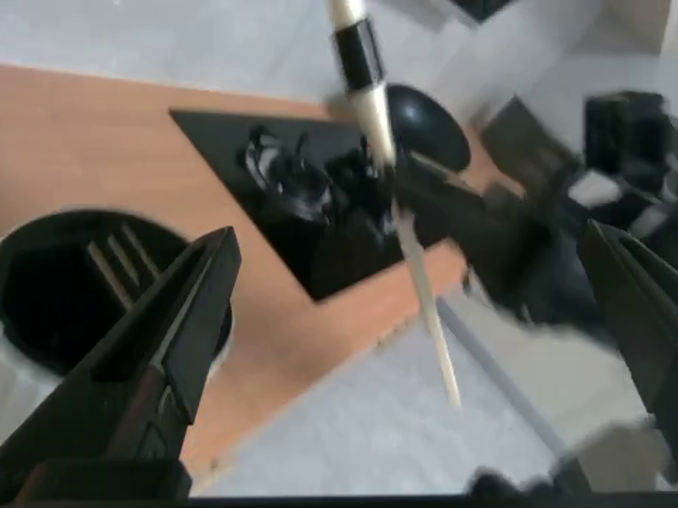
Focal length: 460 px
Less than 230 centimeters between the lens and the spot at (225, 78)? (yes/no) yes
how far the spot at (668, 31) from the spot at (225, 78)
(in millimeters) Somewhere around 1344 millimeters.
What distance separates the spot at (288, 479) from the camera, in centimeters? Close to 133.2 centimeters.
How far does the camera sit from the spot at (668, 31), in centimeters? Roughly 131.8 centimeters.
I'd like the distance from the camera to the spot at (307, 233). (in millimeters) Maybe 799 millimeters.
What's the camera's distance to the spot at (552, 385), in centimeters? 201.1 centimeters or so.
